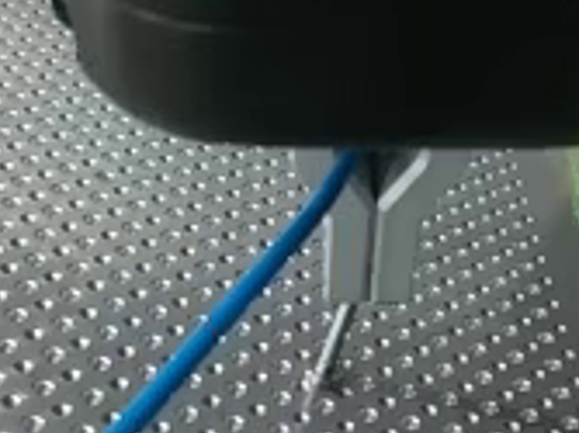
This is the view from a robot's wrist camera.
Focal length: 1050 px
Please tell me the depth of point x=251, y=310 as seen from the camera.
A. 828 millimeters
B. 506 millimeters
C. 189 millimeters
D. 309 millimeters
Answer: B
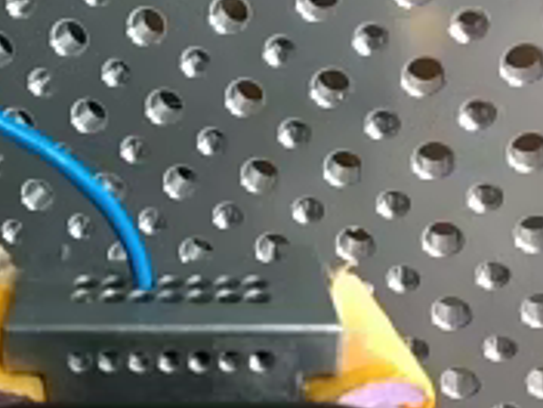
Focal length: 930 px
Please tell me the depth of the perforated table at pixel x=498, y=17 as seen from the camera.
A. 368 millimeters
B. 60 millimeters
C. 201 millimeters
D. 110 millimeters
Answer: C
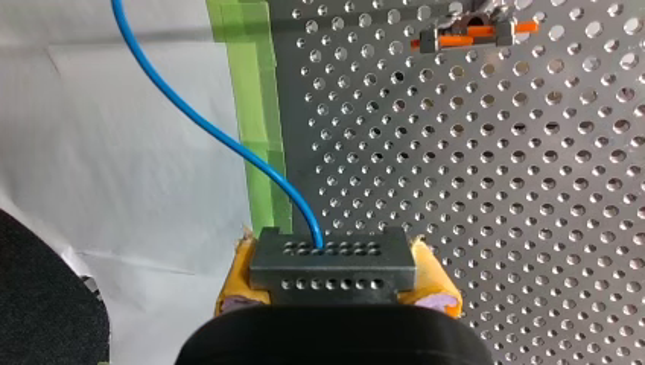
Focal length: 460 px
Please tell me the depth of point x=508, y=251 as seen from the camera.
A. 600 millimeters
B. 207 millimeters
C. 353 millimeters
D. 122 millimeters
Answer: C
